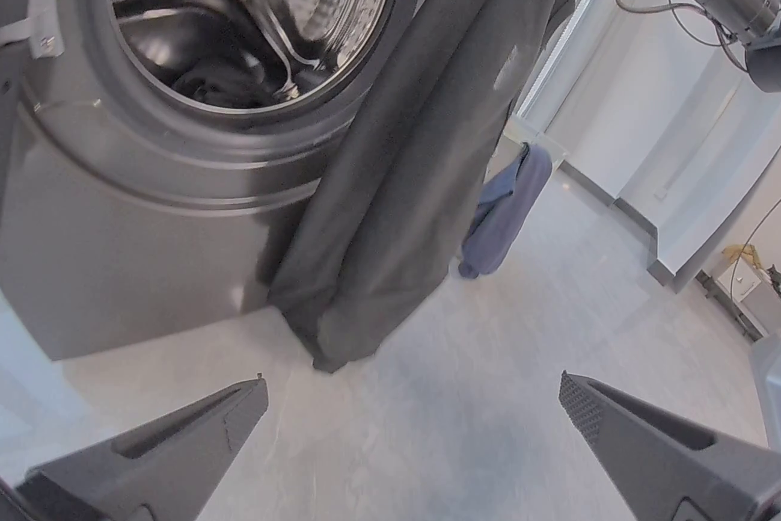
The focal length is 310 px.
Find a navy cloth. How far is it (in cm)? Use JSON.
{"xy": [510, 195], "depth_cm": 65.3}
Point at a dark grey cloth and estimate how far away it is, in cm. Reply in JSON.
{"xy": [385, 221], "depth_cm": 29.5}
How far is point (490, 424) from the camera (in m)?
0.494
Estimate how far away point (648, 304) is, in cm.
119.6
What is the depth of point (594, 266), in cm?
123.3
